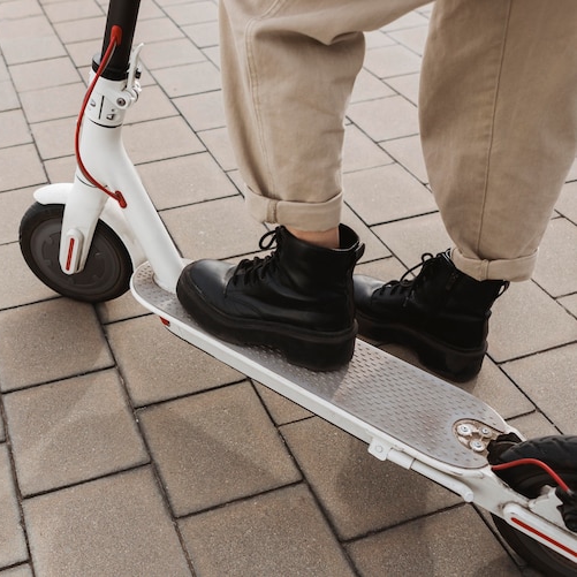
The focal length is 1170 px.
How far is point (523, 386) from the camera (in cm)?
193.4
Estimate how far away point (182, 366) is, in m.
1.980
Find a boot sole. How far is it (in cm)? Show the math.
Position in the image: (273, 335)
Opposite edges: (179, 298), (351, 356)
Size in the image = √((351 − 179)² + (356 − 298)²) = 182 px
Real size ≈ 27.3 cm
Distance = focal length × real size ÷ size in the image = 1170 × 27.3 ÷ 182 = 175.5 cm
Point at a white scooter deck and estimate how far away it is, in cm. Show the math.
Position in the image: (356, 391)
Opposite edges: (131, 290), (484, 446)
Size in the image = √((484 − 131)² + (446 − 290)²) = 386 px
Real size ≈ 57.2 cm
Distance = focal length × real size ÷ size in the image = 1170 × 57.2 ÷ 386 = 173.4 cm
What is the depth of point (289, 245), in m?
1.680
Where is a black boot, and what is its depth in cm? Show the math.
Position in the image: (280, 300)
Opposite edges: (176, 290), (351, 304)
Size in the image = √((351 − 176)² + (304 − 290)²) = 176 px
Real size ≈ 26.1 cm
Distance = focal length × real size ÷ size in the image = 1170 × 26.1 ÷ 176 = 173.5 cm
